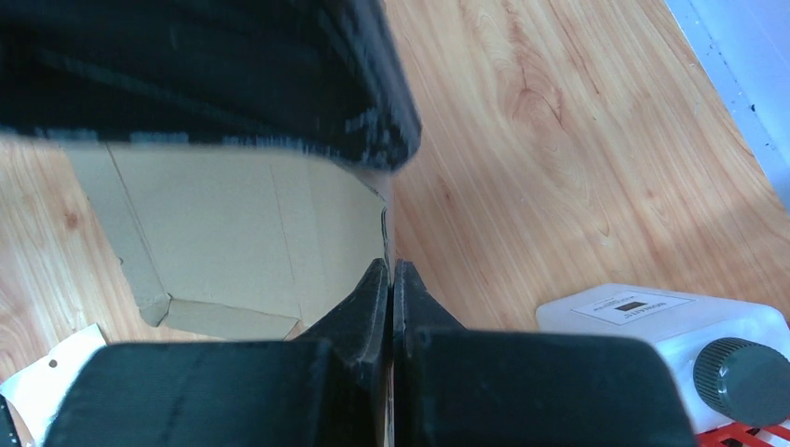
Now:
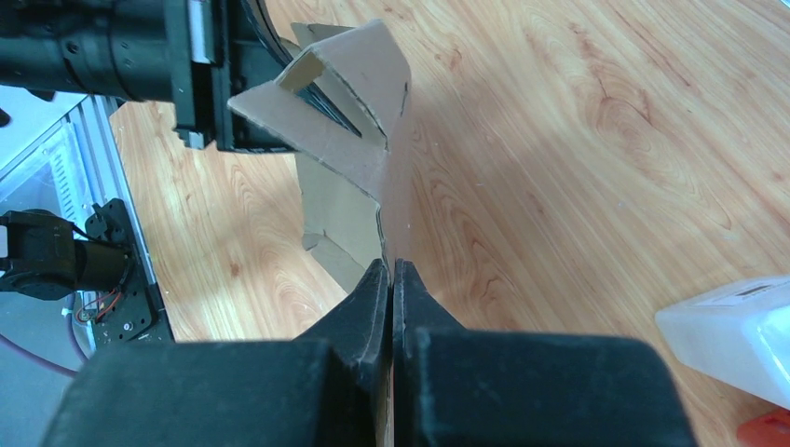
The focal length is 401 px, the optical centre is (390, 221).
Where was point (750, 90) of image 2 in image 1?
[644, 110]
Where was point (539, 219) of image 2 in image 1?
[445, 204]
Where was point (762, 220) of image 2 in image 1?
[632, 231]
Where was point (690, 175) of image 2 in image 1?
[585, 181]
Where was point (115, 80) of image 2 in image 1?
moved
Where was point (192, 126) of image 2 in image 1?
moved
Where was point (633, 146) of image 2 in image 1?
[542, 144]
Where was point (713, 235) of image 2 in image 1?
[594, 239]
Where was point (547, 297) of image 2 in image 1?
[442, 285]
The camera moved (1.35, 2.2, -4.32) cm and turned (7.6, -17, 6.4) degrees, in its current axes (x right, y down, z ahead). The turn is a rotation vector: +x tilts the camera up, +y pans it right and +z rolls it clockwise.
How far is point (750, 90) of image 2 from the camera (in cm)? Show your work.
Same point in image 1: (644, 110)
Lens distortion: small
Without the rotation = (644, 110) rotated by (-7.6, 17, -6.4) degrees = (824, 102)
Parallax in x = 824 − 750 = 74 px
Pixels from centre = 824 − 390 = 434 px
Depth = (focal length × move right − pixels from centre × move ahead) / parallax = (401 × 1.35 − 434 × (-4.32)) / 74 = (541.35 − (-1874.88)) / 74 = 2416.23 / 74 = 32.7 cm
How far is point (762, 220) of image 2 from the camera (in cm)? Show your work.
Same point in image 1: (632, 231)
Lens distortion: small
Without the rotation = (632, 231) rotated by (-7.6, 17, -6.4) degrees = (843, 252)
Parallax in x = 843 − 762 = 81 px
Pixels from centre = 843 − 390 = 453 px
Depth = (focal length × move right − pixels from centre × move ahead) / parallax = (401 × 1.35 − 453 × (-4.32)) / 81 = (541.35 − (-1956.96)) / 81 = 2498.31 / 81 = 30.8 cm
